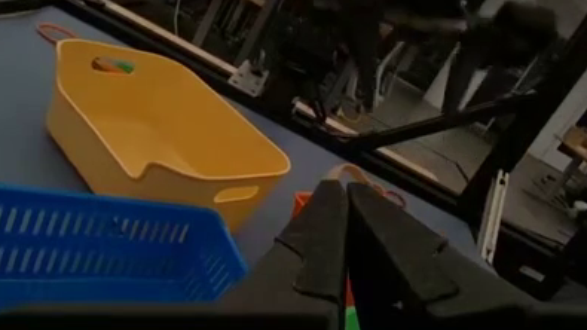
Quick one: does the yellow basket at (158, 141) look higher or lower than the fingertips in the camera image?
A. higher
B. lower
A
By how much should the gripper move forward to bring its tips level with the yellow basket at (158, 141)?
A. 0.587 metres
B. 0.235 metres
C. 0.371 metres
C
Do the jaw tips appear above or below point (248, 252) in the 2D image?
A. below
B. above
B
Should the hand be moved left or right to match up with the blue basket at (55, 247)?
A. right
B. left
B
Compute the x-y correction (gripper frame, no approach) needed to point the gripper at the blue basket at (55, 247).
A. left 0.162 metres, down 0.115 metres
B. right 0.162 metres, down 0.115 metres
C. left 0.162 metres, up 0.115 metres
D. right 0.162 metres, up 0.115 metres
A
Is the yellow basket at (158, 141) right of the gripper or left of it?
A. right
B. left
B
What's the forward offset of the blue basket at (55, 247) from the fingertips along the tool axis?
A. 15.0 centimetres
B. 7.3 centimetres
A
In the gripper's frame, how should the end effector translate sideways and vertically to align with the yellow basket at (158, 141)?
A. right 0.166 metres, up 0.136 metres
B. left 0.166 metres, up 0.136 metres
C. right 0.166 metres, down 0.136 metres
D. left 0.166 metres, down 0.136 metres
D
